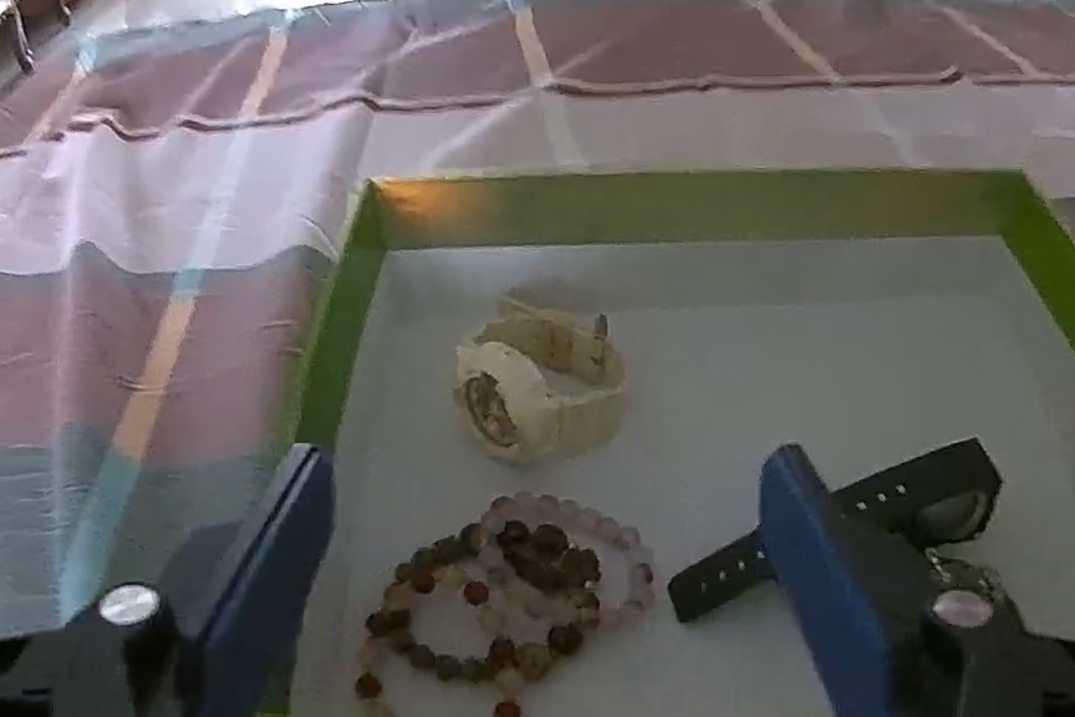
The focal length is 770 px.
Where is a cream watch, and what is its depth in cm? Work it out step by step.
Pixel: (518, 413)
Edge pixels: (455, 375), (624, 393)
Span in pixels = sqrt((624 - 455)^2 + (393 - 375)^2) = 170 px
Actual span: about 5.8 cm
Distance from the camera = focal length * actual span / span in pixels = 770 * 5.8 / 170 = 26.3 cm
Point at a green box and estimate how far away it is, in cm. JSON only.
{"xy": [698, 206], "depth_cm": 29.2}
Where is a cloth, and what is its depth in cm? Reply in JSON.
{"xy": [55, 380], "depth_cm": 29.1}
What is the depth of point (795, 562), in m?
0.099
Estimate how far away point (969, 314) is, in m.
0.309
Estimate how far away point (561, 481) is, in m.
0.260
